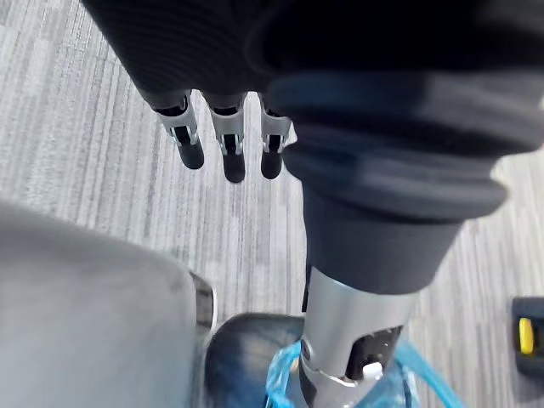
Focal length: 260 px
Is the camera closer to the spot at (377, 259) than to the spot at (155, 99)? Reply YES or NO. YES
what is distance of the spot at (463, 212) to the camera 6.1 cm
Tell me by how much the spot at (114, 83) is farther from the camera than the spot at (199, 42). 40.4 cm
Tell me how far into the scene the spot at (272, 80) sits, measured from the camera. 6.4 cm
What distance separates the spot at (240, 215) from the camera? 52.5 cm
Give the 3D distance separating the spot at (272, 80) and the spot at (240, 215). 46.9 cm
